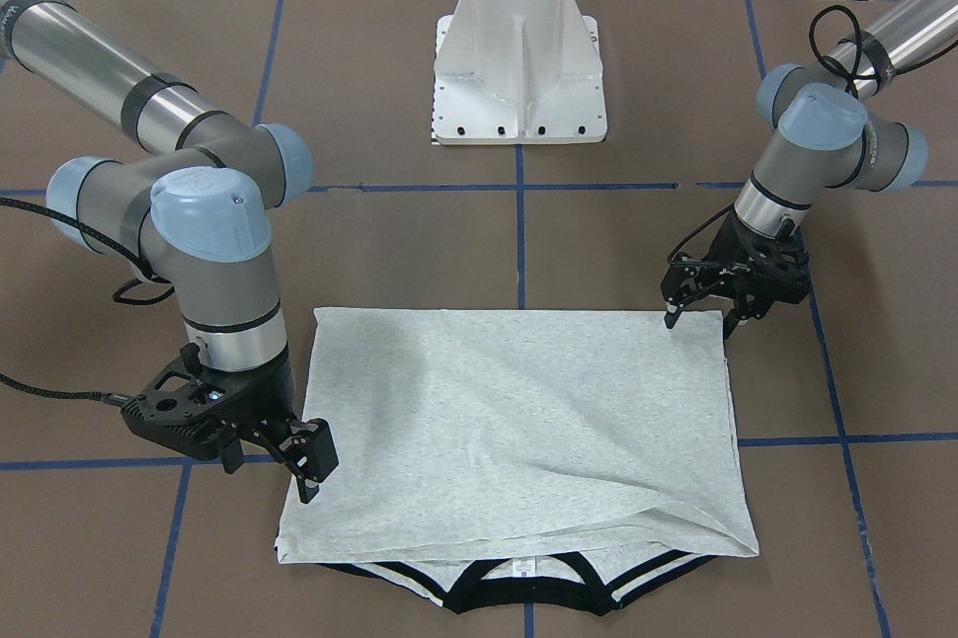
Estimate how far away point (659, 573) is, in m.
0.776
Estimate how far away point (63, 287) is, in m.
0.898
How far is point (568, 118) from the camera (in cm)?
104.0
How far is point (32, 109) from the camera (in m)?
1.019
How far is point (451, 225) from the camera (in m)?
0.967
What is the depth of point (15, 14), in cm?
65.3
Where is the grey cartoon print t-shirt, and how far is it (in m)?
(491, 459), 0.809 m
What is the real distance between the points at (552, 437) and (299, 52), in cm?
75.5
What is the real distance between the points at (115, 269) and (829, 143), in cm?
90.6
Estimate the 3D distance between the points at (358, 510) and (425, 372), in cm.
18.6
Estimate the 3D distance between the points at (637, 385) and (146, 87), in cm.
60.8
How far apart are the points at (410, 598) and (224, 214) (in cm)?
46.1
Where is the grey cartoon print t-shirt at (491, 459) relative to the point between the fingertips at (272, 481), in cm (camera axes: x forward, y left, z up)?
10.9, -21.2, 0.6
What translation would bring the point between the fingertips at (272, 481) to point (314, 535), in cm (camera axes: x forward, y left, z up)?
5.7, -2.2, -7.0
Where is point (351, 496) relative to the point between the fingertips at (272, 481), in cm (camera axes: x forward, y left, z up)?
9.1, -5.2, -3.3
